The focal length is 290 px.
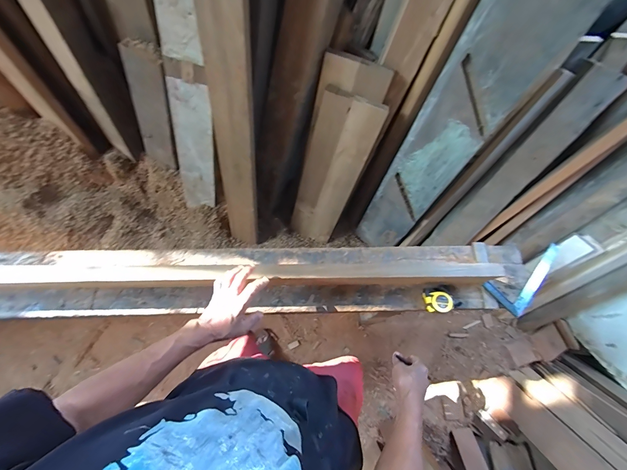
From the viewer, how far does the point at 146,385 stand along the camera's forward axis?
1.498ft

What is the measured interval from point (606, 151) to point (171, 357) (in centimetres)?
115.5

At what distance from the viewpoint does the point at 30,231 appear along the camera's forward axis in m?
1.072

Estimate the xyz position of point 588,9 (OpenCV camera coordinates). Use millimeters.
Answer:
(507, -416, 526)

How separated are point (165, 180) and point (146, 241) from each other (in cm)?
26.2

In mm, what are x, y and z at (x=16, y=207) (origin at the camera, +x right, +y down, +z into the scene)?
(-1076, -98, 1034)

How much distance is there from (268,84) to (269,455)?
87.6 cm

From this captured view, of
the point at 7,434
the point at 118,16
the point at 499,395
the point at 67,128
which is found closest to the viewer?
the point at 7,434

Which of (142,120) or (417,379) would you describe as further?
(142,120)

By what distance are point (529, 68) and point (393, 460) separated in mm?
812

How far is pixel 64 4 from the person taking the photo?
0.763 m

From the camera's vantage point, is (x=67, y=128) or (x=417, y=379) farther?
(x=67, y=128)

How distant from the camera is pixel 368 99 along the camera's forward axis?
78.3cm

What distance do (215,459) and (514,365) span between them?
1351 millimetres

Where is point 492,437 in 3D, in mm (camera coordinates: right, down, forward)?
(720, 816, 1151)

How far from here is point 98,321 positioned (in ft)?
4.215

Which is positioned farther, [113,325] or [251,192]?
[113,325]

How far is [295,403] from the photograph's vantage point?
17.95 inches

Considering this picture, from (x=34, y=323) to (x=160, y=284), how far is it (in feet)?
3.367

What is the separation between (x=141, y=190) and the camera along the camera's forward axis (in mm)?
1221

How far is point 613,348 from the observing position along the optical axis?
3.590ft

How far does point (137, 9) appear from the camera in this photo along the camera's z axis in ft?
2.578

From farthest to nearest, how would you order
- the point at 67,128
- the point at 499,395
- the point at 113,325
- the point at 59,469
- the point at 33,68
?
the point at 113,325, the point at 499,395, the point at 67,128, the point at 33,68, the point at 59,469
